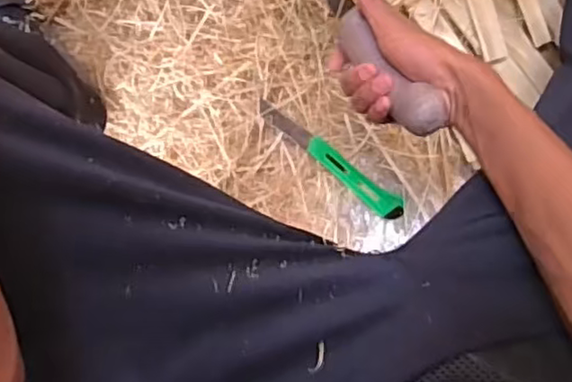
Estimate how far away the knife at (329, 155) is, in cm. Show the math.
Edges: (260, 112), (402, 216)
Physical size across the view ≈ 20.3 cm
Size in the image = sqrt((402 - 260)^2 + (216 - 112)^2) = 176 px
Focal length ≈ 640 px
Distance from the camera = focal length * physical size / size in the image = 640 * 20.3 / 176 = 73.8 cm
